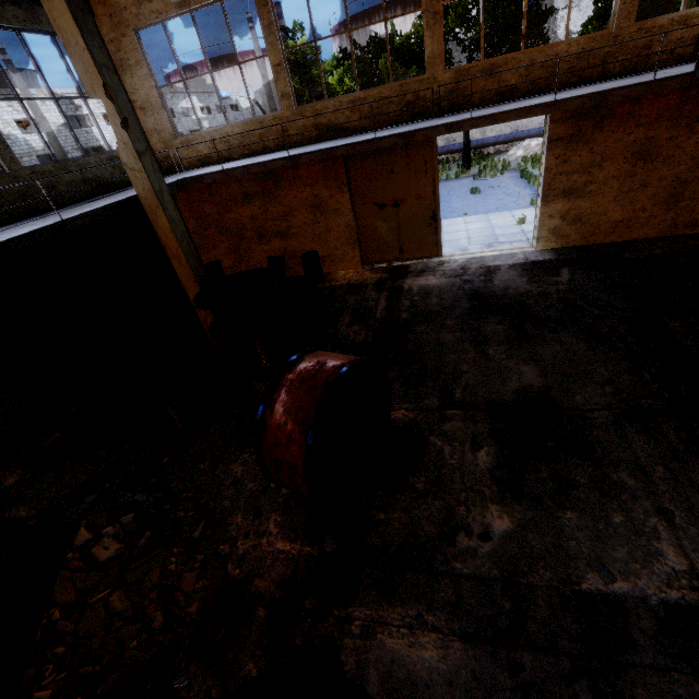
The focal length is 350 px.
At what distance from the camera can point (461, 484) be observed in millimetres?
5027

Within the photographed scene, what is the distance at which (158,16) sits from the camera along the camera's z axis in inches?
369

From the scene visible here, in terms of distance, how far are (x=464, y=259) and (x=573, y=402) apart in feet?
22.2

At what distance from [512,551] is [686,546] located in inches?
72.4

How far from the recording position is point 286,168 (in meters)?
11.0

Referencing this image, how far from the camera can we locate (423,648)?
363 centimetres

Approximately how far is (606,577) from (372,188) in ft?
35.2

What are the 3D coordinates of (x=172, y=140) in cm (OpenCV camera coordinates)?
(-567, -668, 1116)

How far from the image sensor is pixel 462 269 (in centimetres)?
1084

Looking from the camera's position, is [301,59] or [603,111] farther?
[301,59]

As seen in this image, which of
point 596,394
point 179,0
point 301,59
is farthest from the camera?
point 301,59

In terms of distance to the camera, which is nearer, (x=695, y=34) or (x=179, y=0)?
(x=695, y=34)

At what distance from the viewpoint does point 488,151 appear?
28750 mm

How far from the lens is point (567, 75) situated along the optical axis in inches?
334

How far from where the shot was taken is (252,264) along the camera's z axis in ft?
43.4

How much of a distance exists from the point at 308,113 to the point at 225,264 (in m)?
6.11

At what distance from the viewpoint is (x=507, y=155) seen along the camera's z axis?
25.0 meters

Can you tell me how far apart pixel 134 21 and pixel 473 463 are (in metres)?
13.8

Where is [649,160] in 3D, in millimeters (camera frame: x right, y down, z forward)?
(7821, -4943, 9117)

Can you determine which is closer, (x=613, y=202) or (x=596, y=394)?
(x=596, y=394)

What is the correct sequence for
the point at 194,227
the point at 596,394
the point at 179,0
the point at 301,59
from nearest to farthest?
the point at 596,394, the point at 179,0, the point at 194,227, the point at 301,59

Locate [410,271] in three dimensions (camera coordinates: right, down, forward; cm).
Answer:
(199, -256, 1147)

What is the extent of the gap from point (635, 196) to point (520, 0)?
15789mm
